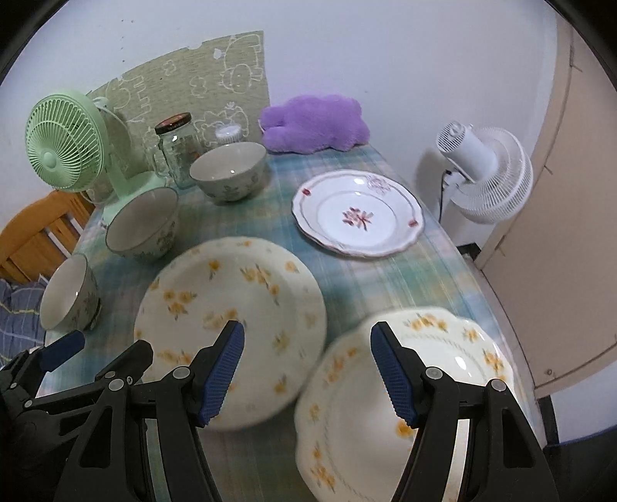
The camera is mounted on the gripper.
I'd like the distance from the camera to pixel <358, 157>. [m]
0.439 meters, roughly.

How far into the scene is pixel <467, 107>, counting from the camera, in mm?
469 millimeters.

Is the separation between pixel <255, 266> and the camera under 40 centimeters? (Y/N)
Y.

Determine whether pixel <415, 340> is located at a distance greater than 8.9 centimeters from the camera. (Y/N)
Y.

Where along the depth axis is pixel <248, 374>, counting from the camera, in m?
The depth is 0.197 meters.

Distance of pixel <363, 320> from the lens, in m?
Roughly 0.237 meters.

